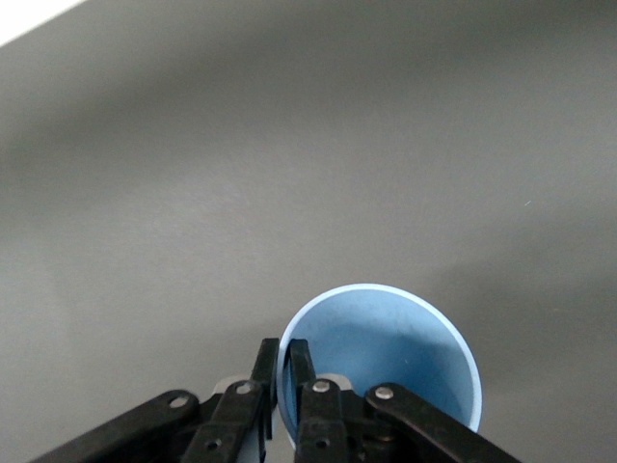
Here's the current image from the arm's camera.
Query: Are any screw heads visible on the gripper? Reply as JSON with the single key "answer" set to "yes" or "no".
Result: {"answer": "yes"}
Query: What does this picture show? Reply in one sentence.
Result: A black gripper is holding the rim of a light blue cup against a plain grey background.
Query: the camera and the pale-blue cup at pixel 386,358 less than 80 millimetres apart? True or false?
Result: false
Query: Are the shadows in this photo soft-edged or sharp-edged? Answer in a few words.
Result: Soft-edged
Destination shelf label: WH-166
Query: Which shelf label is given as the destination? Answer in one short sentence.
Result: The destination shelf label is WH-166.
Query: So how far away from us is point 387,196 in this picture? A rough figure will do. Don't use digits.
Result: three hundred twenty millimetres
